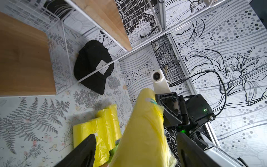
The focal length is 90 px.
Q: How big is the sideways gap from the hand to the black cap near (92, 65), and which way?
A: Just about 17.9 centimetres left.
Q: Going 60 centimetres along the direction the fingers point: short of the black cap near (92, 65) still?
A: no
